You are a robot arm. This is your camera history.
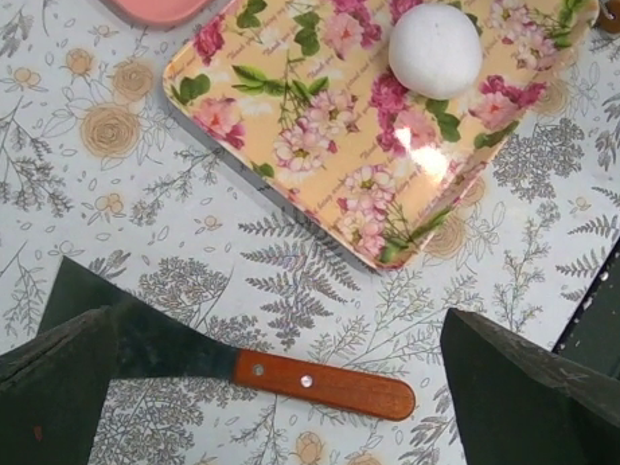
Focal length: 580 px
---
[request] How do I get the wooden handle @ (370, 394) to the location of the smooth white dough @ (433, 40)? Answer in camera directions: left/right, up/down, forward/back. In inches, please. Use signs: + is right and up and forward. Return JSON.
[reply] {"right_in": 1.9, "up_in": 9.2, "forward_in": 1.2}
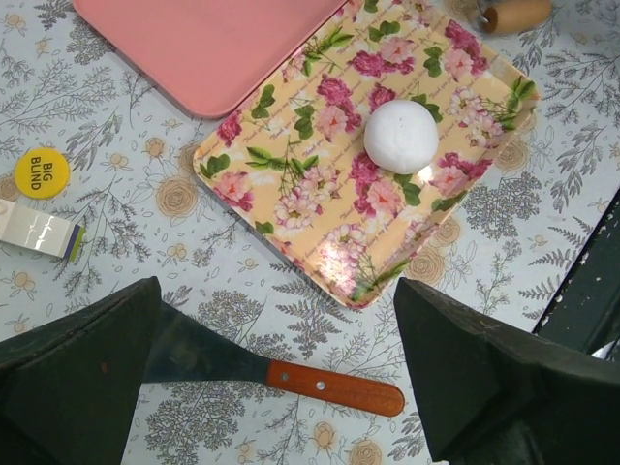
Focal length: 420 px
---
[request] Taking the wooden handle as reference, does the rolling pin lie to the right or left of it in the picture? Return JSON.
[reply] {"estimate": "right"}
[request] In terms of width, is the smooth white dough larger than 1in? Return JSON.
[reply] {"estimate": true}
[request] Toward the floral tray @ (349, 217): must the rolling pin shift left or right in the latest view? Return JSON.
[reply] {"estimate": "left"}
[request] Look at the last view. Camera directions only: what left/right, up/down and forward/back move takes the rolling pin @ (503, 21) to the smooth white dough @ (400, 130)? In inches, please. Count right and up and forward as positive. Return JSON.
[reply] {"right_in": -4.7, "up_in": -4.8, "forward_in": -1.9}
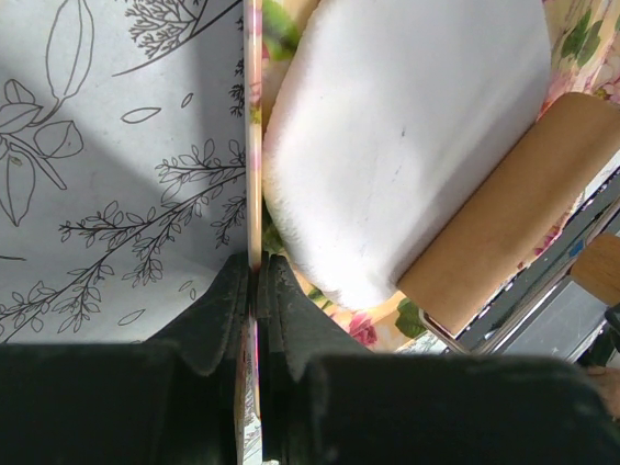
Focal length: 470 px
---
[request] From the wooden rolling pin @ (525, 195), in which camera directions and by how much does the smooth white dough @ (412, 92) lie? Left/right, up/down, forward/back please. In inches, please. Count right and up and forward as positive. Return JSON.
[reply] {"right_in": -2.3, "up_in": 1.1, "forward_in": -1.7}
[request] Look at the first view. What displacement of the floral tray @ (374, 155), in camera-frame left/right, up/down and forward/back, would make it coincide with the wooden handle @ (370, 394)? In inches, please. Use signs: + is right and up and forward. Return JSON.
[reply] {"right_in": -0.4, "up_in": -6.2, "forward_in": -2.0}
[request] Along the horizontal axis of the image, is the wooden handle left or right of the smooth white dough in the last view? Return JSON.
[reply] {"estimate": "right"}
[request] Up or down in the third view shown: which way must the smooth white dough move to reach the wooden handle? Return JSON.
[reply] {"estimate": "down"}
